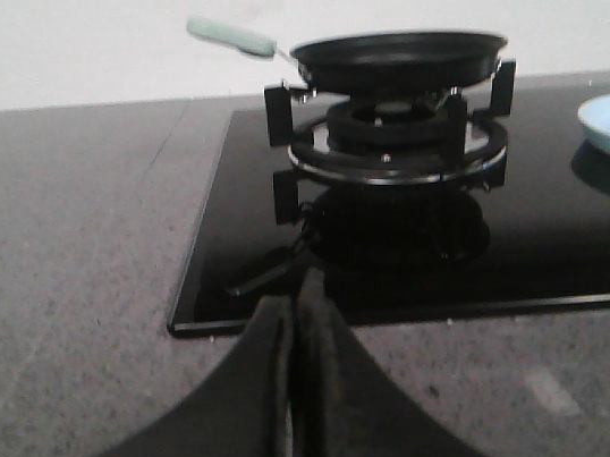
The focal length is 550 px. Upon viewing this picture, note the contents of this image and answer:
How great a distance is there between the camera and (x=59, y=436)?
207 mm

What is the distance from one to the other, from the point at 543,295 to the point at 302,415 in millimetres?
196

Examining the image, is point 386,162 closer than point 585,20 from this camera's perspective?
Yes

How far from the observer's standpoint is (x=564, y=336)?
0.792 feet

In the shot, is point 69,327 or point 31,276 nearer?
point 69,327

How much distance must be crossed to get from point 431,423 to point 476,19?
2.311 ft

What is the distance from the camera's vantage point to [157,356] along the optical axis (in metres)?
0.24

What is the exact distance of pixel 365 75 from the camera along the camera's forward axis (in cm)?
36.2

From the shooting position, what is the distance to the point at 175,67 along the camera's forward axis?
69.2 cm

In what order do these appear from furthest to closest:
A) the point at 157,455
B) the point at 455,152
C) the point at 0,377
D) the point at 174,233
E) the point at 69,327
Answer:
the point at 455,152 → the point at 174,233 → the point at 69,327 → the point at 0,377 → the point at 157,455

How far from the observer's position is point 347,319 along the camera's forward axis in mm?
255

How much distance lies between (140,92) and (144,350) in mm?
527

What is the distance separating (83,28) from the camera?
0.67 metres

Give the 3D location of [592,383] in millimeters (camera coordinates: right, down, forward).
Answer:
(109, 59, 215)

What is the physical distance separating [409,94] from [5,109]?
22.17 inches

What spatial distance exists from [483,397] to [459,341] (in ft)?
0.11

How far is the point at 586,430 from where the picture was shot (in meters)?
0.20

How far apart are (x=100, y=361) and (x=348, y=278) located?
12.3cm

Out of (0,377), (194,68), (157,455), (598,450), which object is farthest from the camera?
(194,68)

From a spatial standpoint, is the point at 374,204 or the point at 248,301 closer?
the point at 248,301

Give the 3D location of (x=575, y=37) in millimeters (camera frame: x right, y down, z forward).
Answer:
(343, -242, 705)

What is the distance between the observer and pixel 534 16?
69.1 cm

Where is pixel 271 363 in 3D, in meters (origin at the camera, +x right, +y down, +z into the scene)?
(-0.005, 0.022, 0.092)
